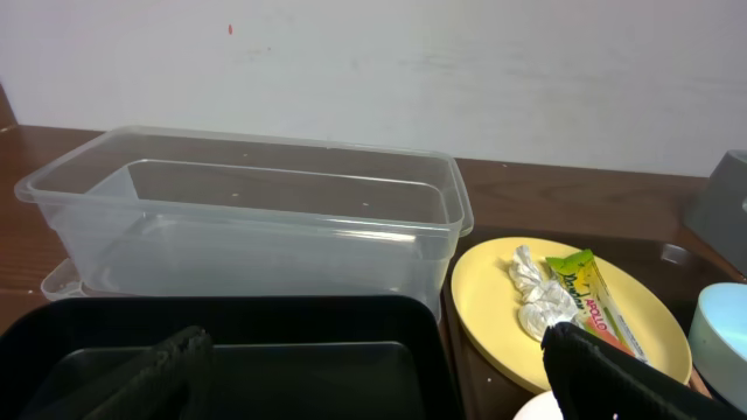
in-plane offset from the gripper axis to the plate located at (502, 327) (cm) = right: 10.4 and down: 15.1
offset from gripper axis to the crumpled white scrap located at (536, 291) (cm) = right: 13.2 and down: 12.5
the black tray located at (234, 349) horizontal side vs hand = left
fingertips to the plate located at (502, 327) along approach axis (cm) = 16.7
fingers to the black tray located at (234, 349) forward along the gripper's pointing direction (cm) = 13.1
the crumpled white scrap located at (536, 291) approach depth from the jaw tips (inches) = 7.1
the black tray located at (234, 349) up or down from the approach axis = down
